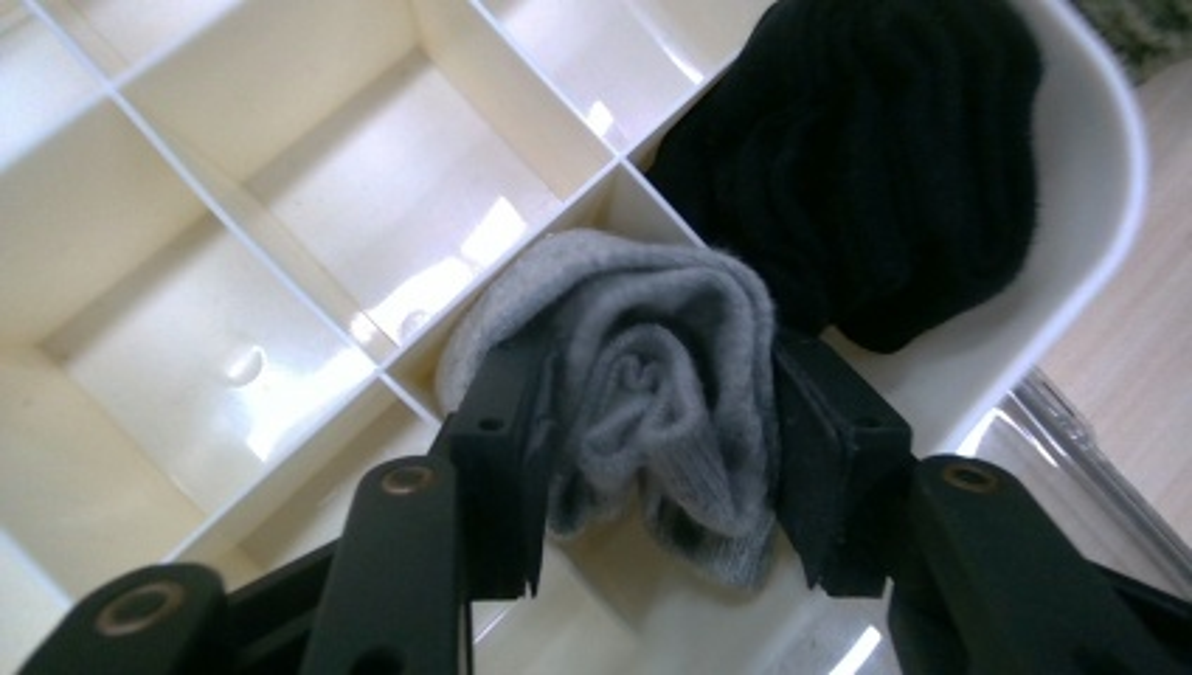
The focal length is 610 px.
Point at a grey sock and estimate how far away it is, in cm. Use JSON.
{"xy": [656, 310], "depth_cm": 7.7}
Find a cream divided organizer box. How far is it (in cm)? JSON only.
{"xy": [290, 161], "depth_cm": 14.7}
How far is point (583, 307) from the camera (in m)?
0.078
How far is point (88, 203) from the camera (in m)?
0.114
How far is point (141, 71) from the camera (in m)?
0.099
